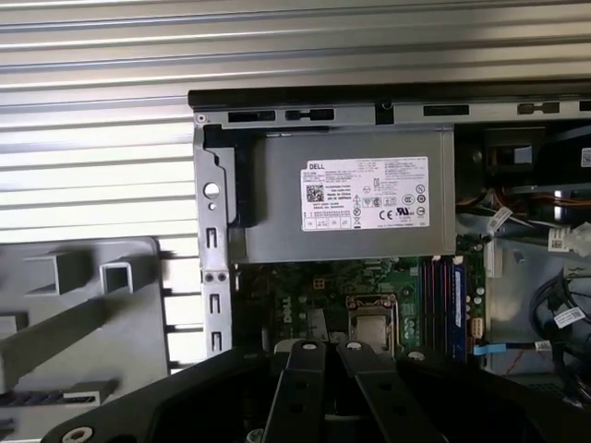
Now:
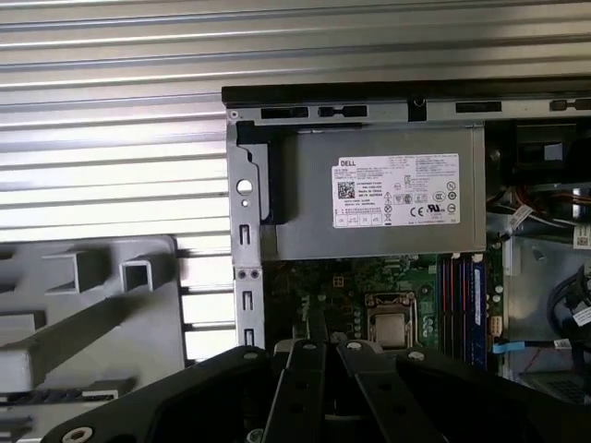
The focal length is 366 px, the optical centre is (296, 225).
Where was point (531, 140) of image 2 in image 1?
[500, 143]
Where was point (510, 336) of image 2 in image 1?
[492, 338]
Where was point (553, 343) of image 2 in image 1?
[534, 345]
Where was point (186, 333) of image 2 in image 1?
[169, 335]
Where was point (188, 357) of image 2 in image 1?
[171, 359]
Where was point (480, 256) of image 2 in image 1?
[460, 258]
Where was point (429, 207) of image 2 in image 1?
[398, 210]
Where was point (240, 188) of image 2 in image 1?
[207, 191]
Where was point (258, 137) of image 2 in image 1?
[225, 141]
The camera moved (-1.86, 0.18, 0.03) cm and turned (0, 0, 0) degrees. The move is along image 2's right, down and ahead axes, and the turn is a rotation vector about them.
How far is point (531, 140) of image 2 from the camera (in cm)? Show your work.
In image 1: (500, 143)
Lens distortion: small
With the camera's turn undone = (500, 143) rotated by (0, 0, 0) degrees = (500, 143)
Parallax in x = 500 − 531 = -31 px
Pixels from centre = 500 − 296 = 204 px
Depth = (focal length × move right − pixels from centre × move ahead) / parallax = (366 × (-1.86) − 204 × 0.03) / (-31) = (-680.76 − 6.12) / (-31) = -686.88 / (-31) = 22.2 cm
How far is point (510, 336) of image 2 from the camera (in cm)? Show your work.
In image 1: (492, 338)
Lens distortion: small
With the camera's turn undone = (492, 338) rotated by (0, 0, 0) degrees = (492, 338)
Parallax in x = 492 − 510 = -18 px
Pixels from centre = 492 − 296 = 196 px
Depth = (focal length × move right − pixels from centre × move ahead) / parallax = (366 × (-1.86) − 196 × 0.03) / (-18) = (-680.76 − 5.88) / (-18) = -686.64 / (-18) = 38.1 cm
